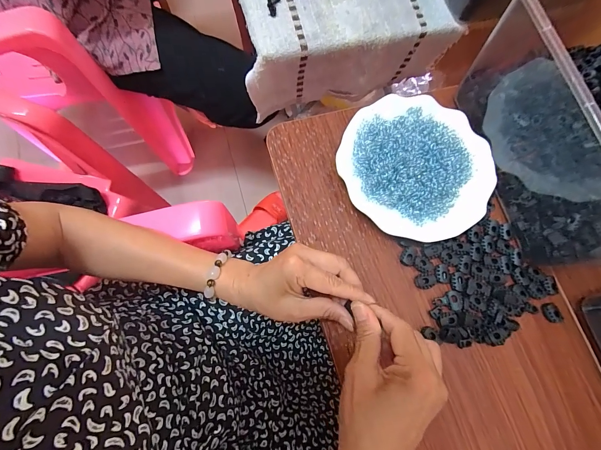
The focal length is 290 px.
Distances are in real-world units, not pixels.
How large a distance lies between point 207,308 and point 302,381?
0.707ft

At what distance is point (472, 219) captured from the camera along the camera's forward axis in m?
0.338

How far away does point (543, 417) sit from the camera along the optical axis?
31.0cm

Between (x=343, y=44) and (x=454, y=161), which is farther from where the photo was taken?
(x=343, y=44)

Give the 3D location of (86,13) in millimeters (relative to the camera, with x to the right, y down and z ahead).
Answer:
(-343, -338, 467)

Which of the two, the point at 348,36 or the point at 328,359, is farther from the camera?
the point at 328,359

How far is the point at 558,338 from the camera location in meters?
0.330

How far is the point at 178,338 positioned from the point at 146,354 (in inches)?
1.95

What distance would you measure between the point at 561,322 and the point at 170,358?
45.1cm

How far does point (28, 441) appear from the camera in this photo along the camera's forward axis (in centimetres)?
17.0

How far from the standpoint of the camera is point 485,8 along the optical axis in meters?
0.455

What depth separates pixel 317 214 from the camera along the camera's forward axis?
1.151 ft

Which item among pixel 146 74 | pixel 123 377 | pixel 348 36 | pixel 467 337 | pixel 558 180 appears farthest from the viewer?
pixel 146 74

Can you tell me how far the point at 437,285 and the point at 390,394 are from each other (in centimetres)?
16.4

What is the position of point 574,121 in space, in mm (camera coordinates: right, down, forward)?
(352, -134, 376)

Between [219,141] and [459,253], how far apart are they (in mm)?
792

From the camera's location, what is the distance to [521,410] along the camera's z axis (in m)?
0.310

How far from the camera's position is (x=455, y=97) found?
397mm

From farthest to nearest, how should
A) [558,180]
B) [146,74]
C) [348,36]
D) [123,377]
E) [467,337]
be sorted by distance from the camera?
[146,74]
[348,36]
[558,180]
[467,337]
[123,377]

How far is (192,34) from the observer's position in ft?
1.771

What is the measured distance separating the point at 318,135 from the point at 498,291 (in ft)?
0.920

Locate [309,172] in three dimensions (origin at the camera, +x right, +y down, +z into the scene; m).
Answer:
(0.011, -0.065, 0.362)

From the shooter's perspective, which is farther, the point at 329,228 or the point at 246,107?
the point at 246,107
